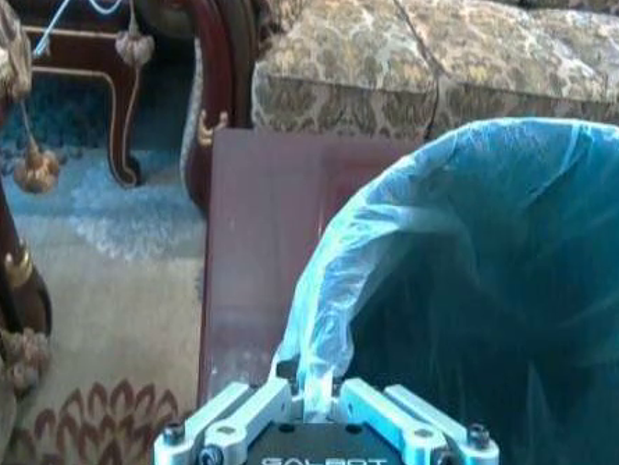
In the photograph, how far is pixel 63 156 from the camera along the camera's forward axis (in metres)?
1.44

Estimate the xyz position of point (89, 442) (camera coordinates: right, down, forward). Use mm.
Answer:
(-474, 339, 952)

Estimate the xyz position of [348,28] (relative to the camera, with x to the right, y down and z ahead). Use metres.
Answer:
(0.113, -0.445, 1.304)

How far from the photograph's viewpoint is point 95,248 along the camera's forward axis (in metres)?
1.25

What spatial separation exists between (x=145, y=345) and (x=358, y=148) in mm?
646

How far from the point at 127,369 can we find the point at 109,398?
0.217 feet

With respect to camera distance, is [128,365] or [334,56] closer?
[128,365]

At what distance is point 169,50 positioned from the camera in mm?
1231

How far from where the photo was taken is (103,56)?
1.20 metres

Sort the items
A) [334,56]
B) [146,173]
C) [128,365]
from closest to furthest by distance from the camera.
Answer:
[128,365] → [334,56] → [146,173]

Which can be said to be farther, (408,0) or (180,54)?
(408,0)

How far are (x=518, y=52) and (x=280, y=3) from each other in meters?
0.72

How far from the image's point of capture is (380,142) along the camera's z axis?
89.0 centimetres

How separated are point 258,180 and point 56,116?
1011 millimetres

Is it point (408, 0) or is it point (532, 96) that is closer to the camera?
point (532, 96)

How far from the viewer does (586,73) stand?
1358 millimetres

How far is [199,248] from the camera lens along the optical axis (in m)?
1.30

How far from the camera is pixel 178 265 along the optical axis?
125.8cm

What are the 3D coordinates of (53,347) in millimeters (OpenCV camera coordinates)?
(-626, 210, 1071)

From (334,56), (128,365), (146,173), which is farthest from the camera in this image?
(146,173)

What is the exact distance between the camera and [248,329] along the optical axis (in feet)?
1.84

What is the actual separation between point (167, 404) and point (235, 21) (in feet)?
2.37

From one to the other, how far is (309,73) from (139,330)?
0.66 meters
